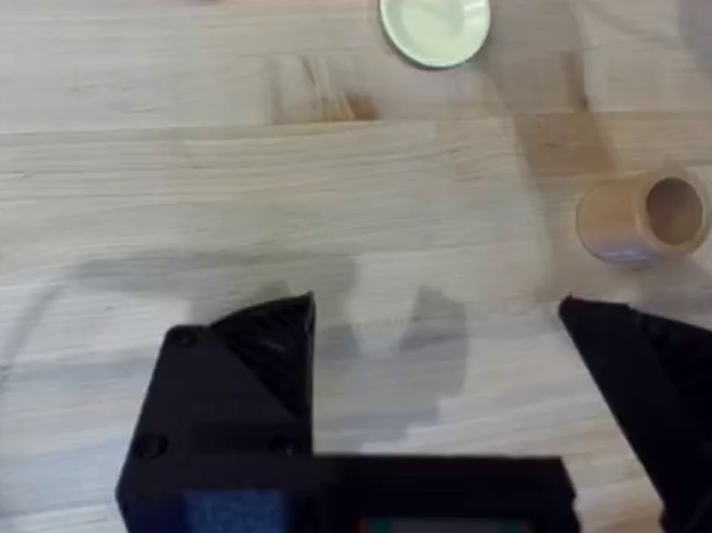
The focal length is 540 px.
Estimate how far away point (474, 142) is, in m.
0.386
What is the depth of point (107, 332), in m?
0.334
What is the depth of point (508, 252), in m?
0.389
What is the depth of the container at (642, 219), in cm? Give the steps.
Real size ≈ 6.0 cm
Opposite edges: (633, 174), (652, 263)
Size in the image = √((652 - 633)² + (263 - 174)²) = 91 px
Distance from the camera = focal length · real size / size in the image = 540 · 6.0 / 91 = 35.6 cm
